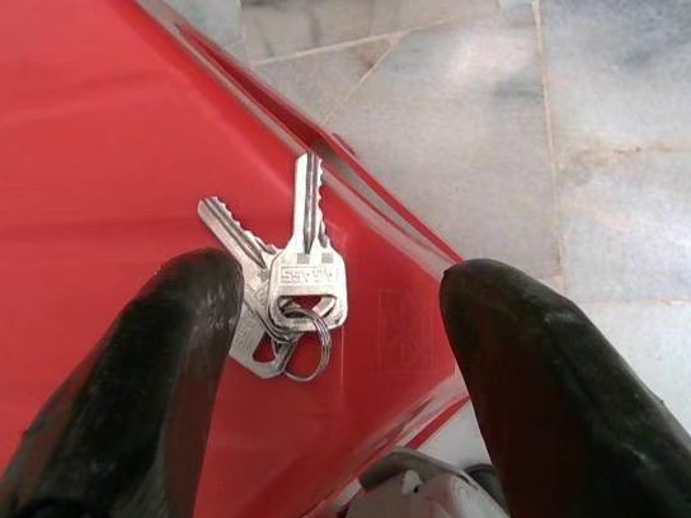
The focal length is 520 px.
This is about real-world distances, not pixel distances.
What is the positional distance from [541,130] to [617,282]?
6.78 inches

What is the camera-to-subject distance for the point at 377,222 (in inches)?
5.50

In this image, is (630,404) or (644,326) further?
(644,326)

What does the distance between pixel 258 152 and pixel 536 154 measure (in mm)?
461

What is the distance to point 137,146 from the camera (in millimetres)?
157

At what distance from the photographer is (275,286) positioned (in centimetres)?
12.4

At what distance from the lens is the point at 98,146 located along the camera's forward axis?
0.161m

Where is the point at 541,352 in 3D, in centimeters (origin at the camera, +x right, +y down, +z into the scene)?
(2.5, 1.2, 6.7)

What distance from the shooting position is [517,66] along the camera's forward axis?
1.824 ft

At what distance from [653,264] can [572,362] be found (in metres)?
0.509

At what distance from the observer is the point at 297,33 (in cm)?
64.5

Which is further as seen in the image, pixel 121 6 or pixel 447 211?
pixel 447 211

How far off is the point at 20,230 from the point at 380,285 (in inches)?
4.78

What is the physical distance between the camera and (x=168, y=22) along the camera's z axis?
18.4 cm

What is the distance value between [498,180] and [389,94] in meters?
0.164

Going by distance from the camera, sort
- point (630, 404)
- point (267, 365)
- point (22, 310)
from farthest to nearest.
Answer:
point (22, 310) > point (267, 365) > point (630, 404)

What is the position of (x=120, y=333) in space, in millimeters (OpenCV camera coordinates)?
(-29, 10, 65)

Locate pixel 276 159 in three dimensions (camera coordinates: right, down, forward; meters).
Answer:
(-0.020, -0.028, 0.142)

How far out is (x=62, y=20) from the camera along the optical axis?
0.177 metres

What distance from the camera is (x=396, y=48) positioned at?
60.0 cm

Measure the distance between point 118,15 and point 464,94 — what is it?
460mm

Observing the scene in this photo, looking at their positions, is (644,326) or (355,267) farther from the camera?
(644,326)

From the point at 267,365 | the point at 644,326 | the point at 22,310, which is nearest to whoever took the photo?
the point at 267,365
